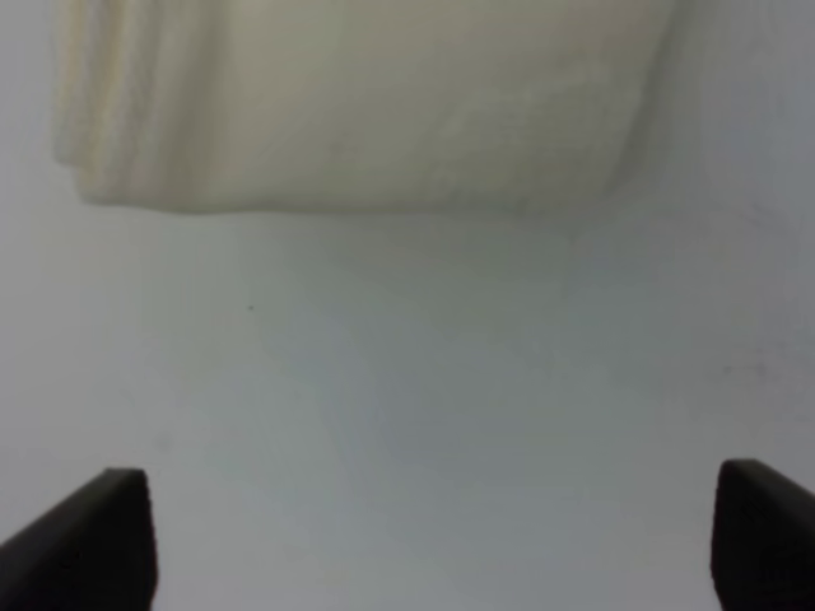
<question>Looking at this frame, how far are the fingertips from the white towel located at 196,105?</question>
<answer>~72 millimetres</answer>
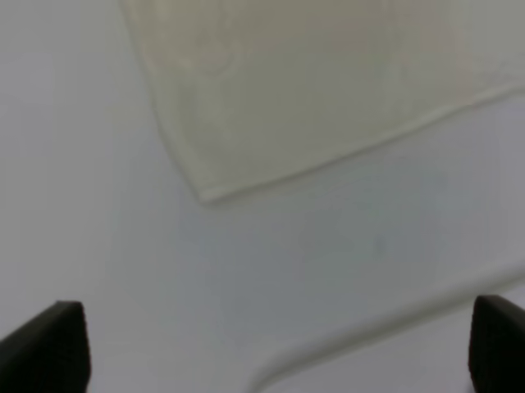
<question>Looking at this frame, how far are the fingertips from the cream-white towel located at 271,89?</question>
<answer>~159 millimetres</answer>
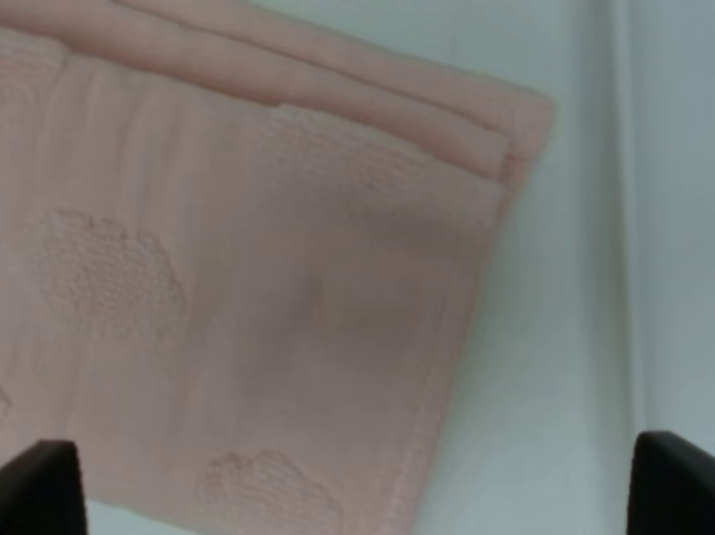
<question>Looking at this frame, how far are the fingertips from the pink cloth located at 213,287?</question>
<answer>~68 millimetres</answer>
